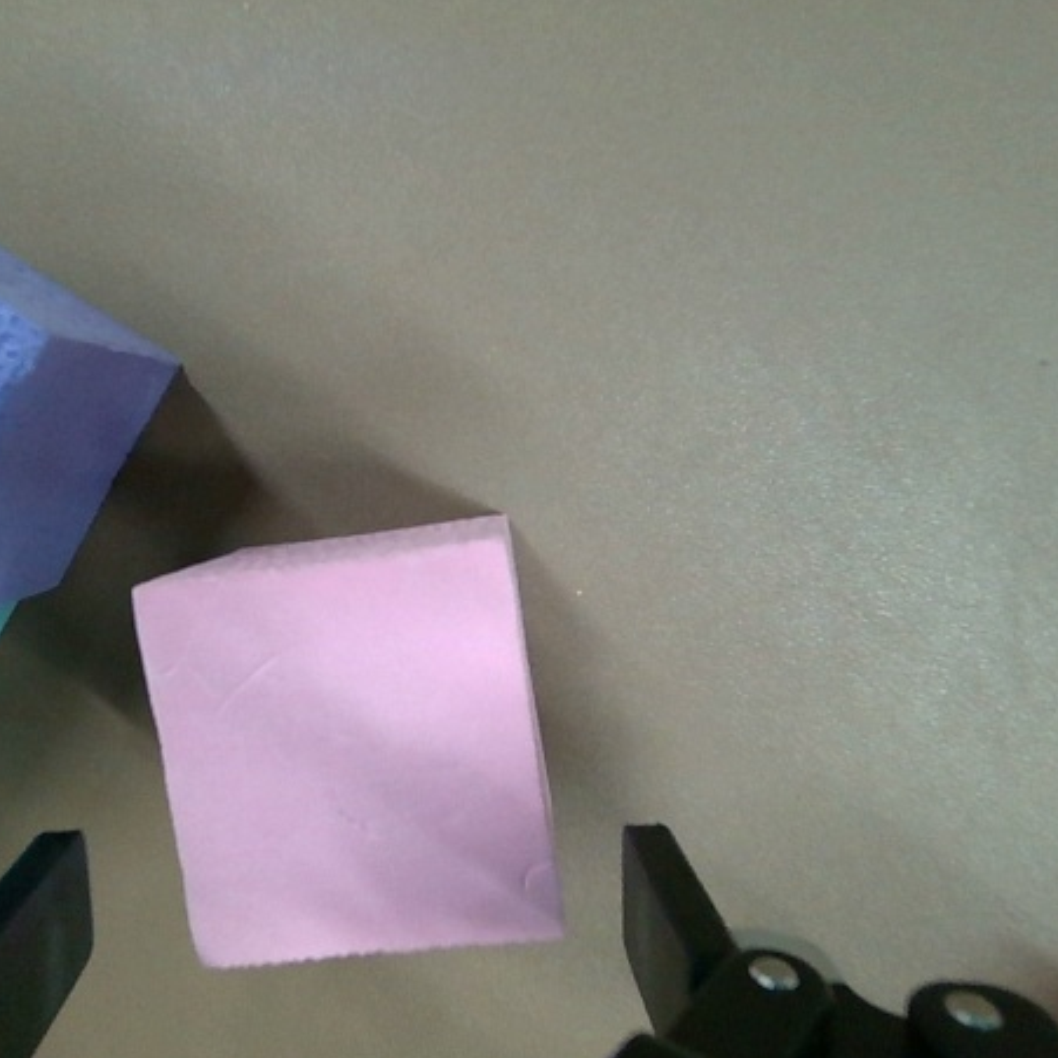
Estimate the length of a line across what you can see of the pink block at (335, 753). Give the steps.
Physical size ≈ 5.4 cm
Endpoints: (166, 778), (535, 724)
Size in pixels = sqrt((535 - 166)^2 + (778 - 724)^2) = 373 px
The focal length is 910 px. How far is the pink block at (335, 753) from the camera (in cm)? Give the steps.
Distance from the camera = focal length * physical size / size in pixels = 910 * 5.4 / 373 = 13.2 cm
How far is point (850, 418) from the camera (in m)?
0.182
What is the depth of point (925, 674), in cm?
18.5
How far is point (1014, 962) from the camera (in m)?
0.187
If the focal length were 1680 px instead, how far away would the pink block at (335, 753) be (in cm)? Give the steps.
Distance from the camera = focal length * physical size / size in pixels = 1680 * 5.4 / 373 = 24.3 cm
